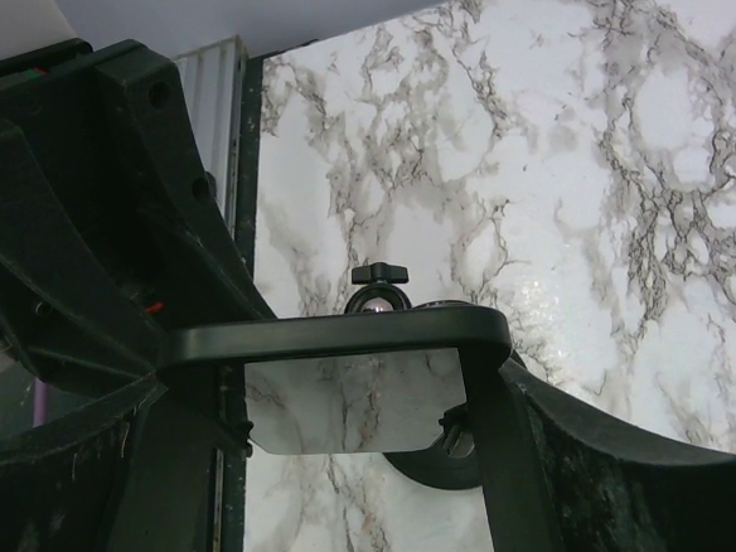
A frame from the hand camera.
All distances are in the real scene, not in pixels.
The distance from pixel (378,325) to pixel (298,100) is 45.7 cm.
The real-world distance between pixel (144,169) and pixel (337,377) is approximately 9.7 cm.
Along the camera's viewing axis, pixel (144,169) is 15.7 cm out.
